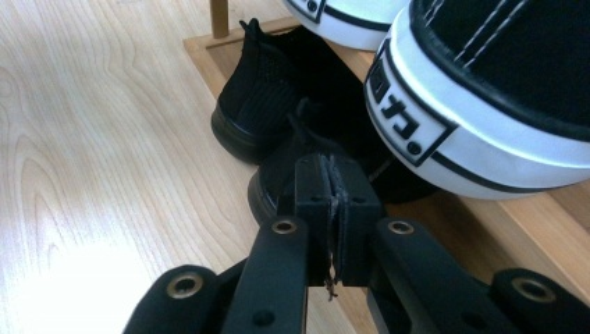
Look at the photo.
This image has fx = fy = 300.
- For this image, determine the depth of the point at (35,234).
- Close to 23.9 centimeters.
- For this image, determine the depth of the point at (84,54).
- Close to 33.9 centimeters.
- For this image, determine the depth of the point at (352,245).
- Close to 8.2 centimeters.
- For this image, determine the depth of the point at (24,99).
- Close to 29.8 centimeters.
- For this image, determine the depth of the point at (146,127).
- Close to 30.6 centimeters.
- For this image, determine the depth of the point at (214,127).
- Close to 28.0 centimeters.
